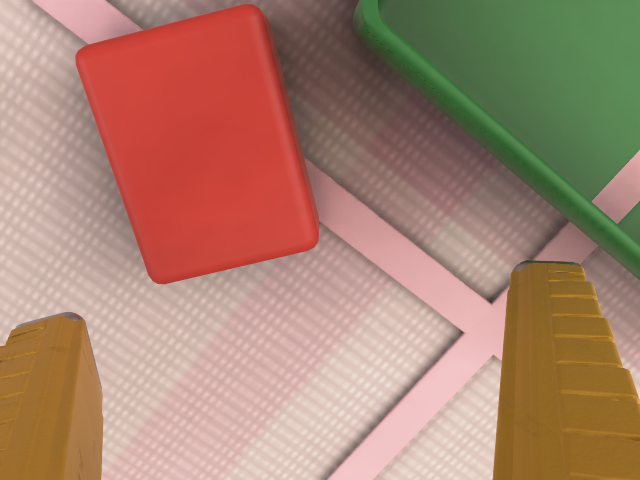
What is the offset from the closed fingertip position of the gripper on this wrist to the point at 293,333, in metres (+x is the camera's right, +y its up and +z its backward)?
(-0.005, -0.012, -0.063)

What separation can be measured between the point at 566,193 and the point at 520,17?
70mm

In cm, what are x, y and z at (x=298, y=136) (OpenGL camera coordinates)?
(-0.8, 3.7, -20.1)

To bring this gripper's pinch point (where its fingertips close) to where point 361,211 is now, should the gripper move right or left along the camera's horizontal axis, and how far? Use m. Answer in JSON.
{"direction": "right", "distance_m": 0.021}

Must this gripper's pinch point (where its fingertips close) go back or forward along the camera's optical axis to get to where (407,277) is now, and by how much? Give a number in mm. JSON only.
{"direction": "forward", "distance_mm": 52}

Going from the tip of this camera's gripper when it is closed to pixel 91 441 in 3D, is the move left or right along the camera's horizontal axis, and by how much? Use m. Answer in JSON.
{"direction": "left", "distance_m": 0.046}

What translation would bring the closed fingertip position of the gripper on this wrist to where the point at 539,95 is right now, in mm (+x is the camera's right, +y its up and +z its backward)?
(84, 78, -34)

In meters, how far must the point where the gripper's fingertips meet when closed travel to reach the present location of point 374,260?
0.06

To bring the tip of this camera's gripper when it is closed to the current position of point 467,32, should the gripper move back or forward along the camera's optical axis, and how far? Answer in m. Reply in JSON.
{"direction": "forward", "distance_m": 0.028}

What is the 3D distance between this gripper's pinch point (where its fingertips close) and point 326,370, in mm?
74

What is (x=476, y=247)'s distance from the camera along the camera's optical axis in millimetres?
220

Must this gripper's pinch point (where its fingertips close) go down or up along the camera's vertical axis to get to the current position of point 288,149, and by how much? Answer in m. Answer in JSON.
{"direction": "up", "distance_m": 0.055}

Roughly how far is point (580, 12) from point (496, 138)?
7.1 cm

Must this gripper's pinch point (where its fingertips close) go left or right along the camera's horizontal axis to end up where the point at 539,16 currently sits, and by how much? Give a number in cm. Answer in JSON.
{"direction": "right", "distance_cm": 8.1}

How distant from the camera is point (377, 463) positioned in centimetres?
24.2

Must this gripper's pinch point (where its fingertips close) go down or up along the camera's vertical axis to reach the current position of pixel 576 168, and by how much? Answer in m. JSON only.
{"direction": "up", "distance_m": 0.053}

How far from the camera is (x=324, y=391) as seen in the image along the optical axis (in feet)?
0.78

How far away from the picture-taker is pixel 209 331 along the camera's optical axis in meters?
0.23

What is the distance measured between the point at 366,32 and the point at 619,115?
4.09 inches

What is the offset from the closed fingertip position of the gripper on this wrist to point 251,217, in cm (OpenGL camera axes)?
(-1.6, 3.4, -1.5)
